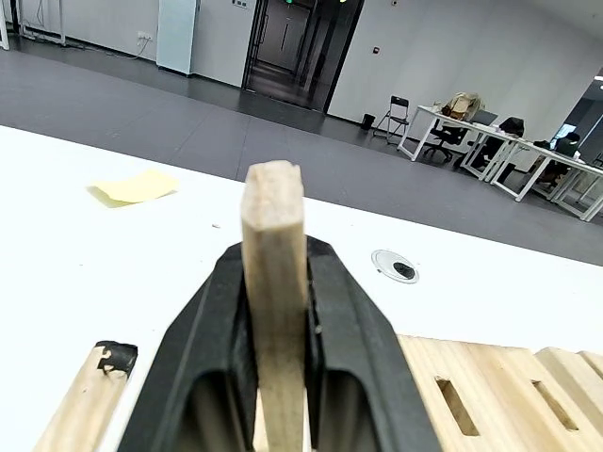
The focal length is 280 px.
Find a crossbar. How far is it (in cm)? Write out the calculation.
Position in the image: (275, 217)
Edge pixels: (249, 307), (307, 305)
Span in the image = √((307 - 249)² + (307 - 305)²) = 58 px
Physical span ≈ 1.3 cm
Depth = focal length · physical span / span in the image = 280 · 1.3 / 58 = 6.3 cm
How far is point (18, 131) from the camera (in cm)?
36.7
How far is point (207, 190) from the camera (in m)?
0.379
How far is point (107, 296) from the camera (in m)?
0.215
